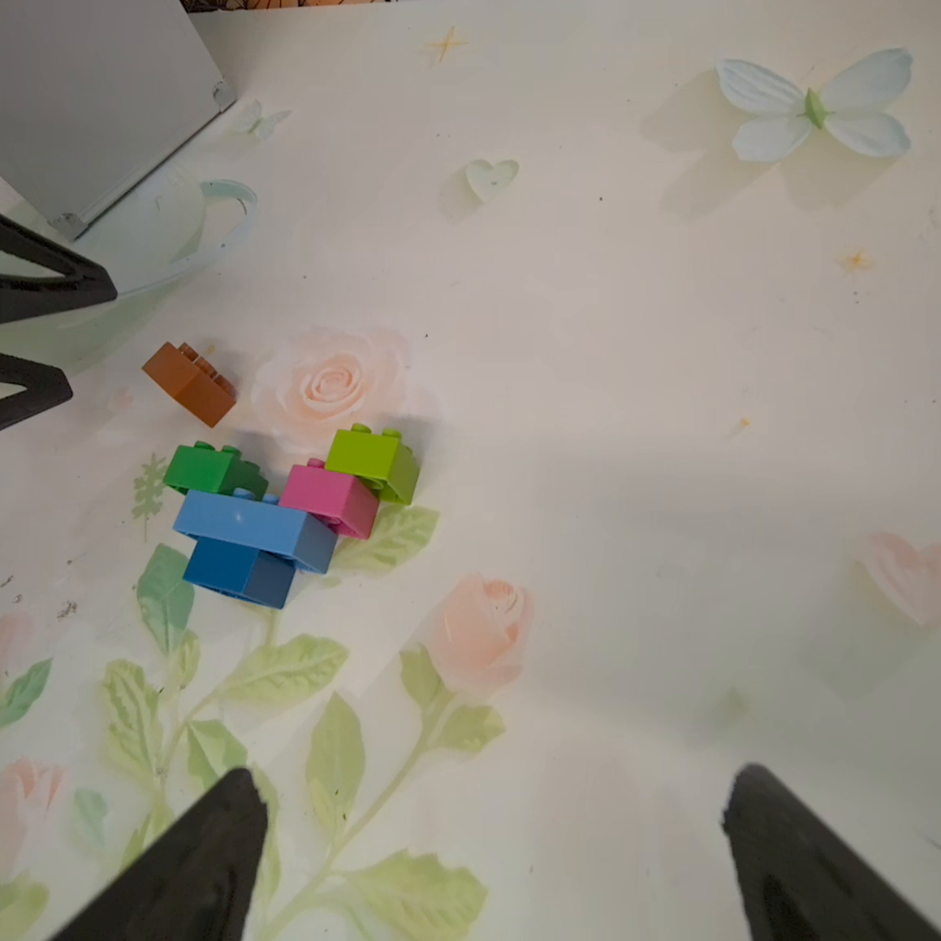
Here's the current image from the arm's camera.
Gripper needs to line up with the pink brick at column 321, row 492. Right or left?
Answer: Left.
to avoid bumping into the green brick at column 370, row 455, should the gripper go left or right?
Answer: Right.
